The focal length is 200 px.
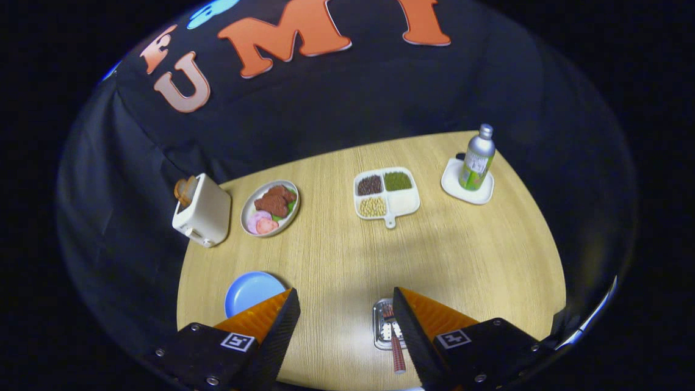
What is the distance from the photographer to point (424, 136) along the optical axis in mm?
631

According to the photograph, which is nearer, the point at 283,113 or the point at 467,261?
the point at 467,261

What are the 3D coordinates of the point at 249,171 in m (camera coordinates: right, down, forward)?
(-0.463, -0.141, 0.864)

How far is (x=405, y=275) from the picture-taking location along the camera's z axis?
35.1 centimetres

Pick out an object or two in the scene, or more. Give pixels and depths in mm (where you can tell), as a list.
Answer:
- wire cutlery holder (382, 329)
- red handle (398, 355)
- blue plate (252, 291): 390 mm
- metal bottle (478, 158): 332 mm
- wooden table (328, 252): 433 mm
- white coaster (459, 188): 444 mm

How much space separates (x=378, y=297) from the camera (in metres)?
0.335

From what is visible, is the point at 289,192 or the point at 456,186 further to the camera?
the point at 289,192

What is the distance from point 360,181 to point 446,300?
39.6 centimetres

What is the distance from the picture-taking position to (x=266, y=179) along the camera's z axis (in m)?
0.691

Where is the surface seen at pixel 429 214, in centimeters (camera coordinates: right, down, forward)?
(18.7, 4.7, 42.8)

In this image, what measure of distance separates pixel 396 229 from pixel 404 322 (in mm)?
339

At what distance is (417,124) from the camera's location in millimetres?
619

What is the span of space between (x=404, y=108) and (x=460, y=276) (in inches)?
22.29

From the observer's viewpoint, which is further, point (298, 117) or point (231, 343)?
point (298, 117)

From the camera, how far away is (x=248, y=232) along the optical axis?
1.661 ft

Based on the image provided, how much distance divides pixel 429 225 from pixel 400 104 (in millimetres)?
437

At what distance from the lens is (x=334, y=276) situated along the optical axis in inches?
15.35

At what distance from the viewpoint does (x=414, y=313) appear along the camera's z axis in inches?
3.57
